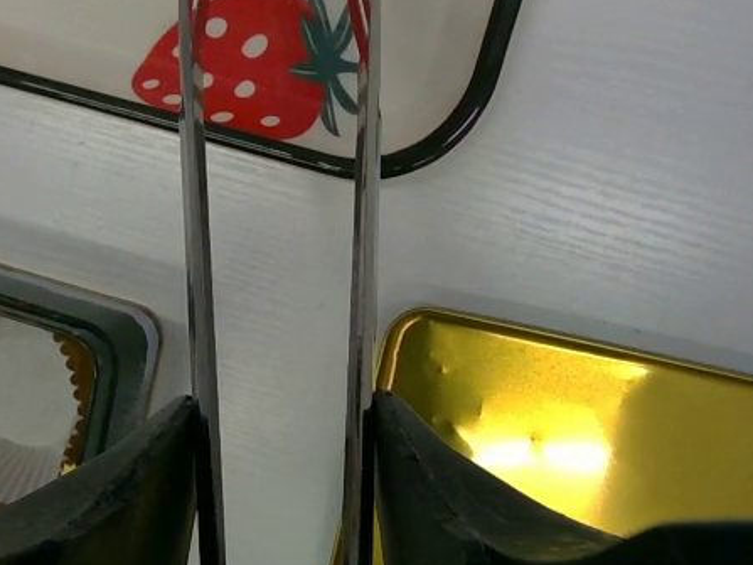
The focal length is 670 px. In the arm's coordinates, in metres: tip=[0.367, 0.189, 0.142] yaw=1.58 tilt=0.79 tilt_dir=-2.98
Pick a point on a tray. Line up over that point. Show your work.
Tray: pixel (64, 5)
Where the gripper would land: (341, 344)
Gap right in the image ≈ -0.104 m
Gap up in the image ≈ 0.131 m
Image right, in the arm's axes = (cos(yaw), sin(yaw)) = (cos(1.58), sin(1.58)) = (-0.009, 1.000)
Image up, in the arm's axes = (-sin(yaw), cos(yaw)) = (-1.000, -0.009)
Move = gap right × image right + gap up × image up = -0.104 × (-0.009, 1.000) + 0.131 × (-1.000, -0.009) = (-0.130, -0.105) m
Goal = tip + move = (0.367, 0.189) + (-0.130, -0.105) = (0.237, 0.084) m
Distance to move = √((-0.130)² + (-0.105)²) = 0.167 m
Lined up before the move (within 0.02 m)? 0.167 ≥ 0.02, so no
